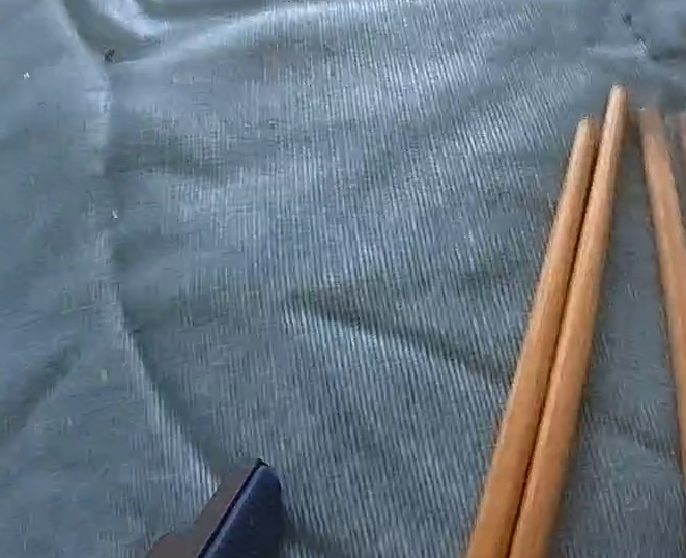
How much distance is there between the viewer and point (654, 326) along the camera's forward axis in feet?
0.425

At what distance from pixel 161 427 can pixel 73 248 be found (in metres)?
0.060

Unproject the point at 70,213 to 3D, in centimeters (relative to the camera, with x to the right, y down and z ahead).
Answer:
(-7.9, -1.9, 17.2)

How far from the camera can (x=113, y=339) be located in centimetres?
15.1

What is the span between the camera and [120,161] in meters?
0.177

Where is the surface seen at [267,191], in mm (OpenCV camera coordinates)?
(-20, -22, 163)

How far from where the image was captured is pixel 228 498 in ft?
0.345

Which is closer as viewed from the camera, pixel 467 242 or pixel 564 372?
pixel 564 372

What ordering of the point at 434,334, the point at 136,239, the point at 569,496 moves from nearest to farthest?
1. the point at 569,496
2. the point at 434,334
3. the point at 136,239

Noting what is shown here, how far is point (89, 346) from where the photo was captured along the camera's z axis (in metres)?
0.151

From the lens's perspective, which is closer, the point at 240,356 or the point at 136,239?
the point at 240,356

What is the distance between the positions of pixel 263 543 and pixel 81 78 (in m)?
0.165

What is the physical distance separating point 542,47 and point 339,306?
99 millimetres

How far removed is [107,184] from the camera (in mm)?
174

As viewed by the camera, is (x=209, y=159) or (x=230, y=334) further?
(x=209, y=159)

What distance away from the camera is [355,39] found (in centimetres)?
18.5

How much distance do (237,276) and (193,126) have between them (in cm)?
5.4

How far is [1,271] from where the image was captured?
0.548 feet

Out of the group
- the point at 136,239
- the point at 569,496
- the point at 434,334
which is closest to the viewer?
the point at 569,496

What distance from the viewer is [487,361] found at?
0.133m

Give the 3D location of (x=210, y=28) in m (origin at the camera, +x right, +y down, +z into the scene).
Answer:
(-0.047, -0.082, 0.199)

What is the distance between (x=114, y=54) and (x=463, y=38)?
118mm
